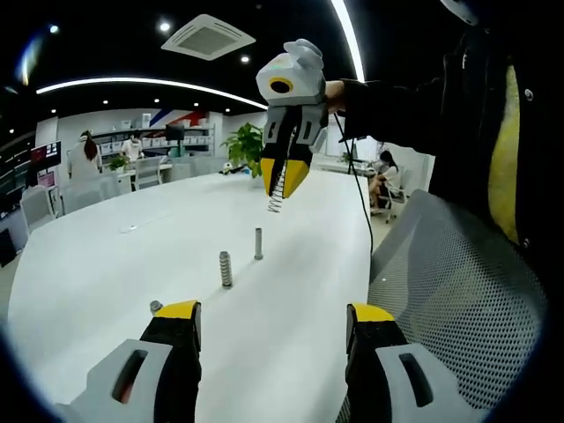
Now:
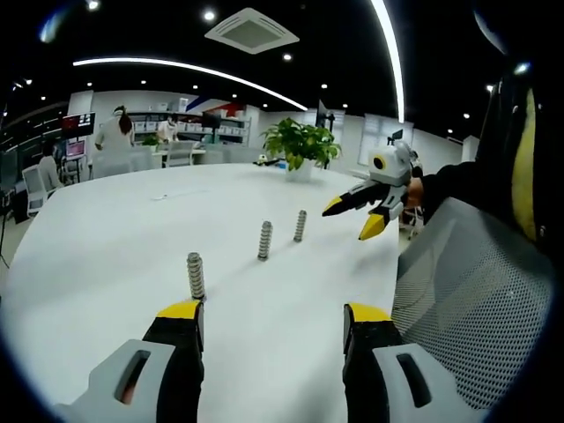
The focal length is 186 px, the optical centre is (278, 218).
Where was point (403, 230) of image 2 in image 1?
[379, 215]
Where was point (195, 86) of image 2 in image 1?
[156, 100]
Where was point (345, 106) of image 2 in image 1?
hidden
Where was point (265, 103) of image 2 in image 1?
[228, 108]
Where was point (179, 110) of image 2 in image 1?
[142, 126]
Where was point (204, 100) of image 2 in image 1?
[167, 112]
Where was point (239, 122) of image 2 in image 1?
[203, 130]
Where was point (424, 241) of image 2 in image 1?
[395, 238]
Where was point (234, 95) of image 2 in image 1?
[196, 104]
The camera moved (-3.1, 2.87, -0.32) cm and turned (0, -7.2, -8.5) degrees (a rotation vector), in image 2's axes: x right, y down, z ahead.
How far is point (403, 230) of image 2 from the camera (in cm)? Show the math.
Match in image 1: (379, 215)
Lens distortion: too large to triangulate
Depth ≈ 281.0 cm
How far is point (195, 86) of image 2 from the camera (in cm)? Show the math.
Match in image 1: (156, 100)
Lens distortion: too large to triangulate
Depth ≈ 420.7 cm
